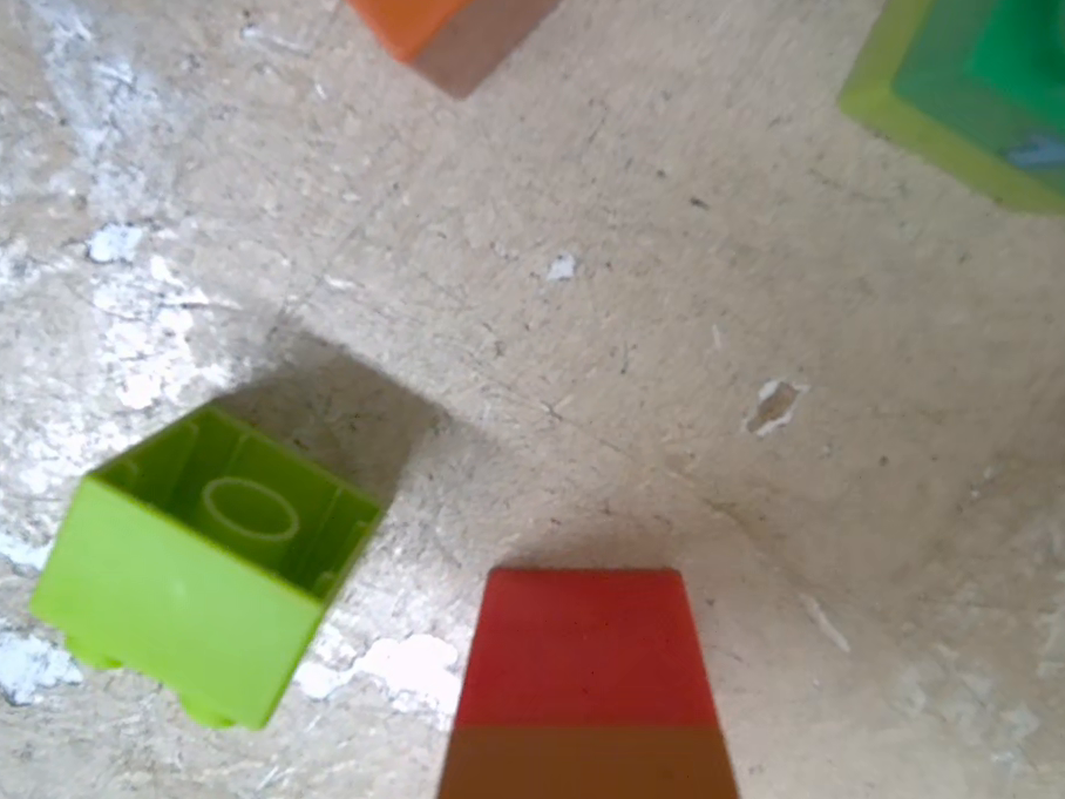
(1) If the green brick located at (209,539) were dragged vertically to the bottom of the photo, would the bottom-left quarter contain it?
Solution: Yes
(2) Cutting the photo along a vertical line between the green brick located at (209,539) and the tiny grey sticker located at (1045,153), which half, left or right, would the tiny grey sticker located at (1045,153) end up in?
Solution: Right
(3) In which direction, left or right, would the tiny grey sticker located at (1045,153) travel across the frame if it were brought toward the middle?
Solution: Left
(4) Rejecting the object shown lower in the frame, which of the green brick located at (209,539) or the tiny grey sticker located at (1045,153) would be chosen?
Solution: The tiny grey sticker
